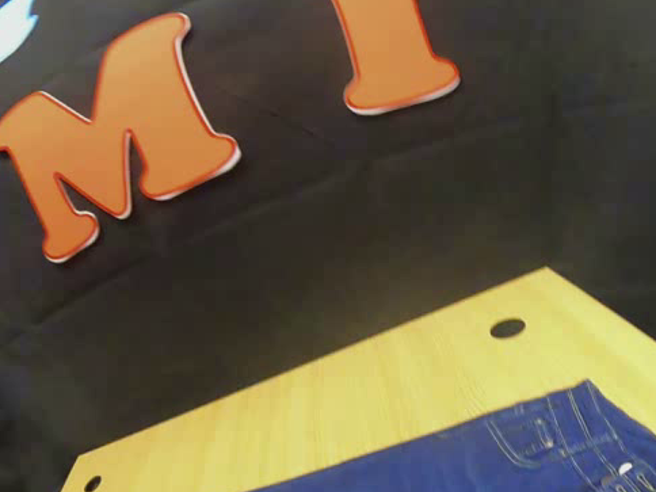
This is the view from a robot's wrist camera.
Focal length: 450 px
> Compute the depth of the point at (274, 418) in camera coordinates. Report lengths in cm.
approx. 62.0 centimeters
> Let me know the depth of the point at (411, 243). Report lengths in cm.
approx. 67.2 centimeters
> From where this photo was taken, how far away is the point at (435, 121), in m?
approx. 0.597 meters
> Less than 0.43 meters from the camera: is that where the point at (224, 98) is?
nope
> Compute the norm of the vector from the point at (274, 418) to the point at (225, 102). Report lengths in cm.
approx. 51.5 centimeters
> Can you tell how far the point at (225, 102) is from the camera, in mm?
approx. 550 millimeters
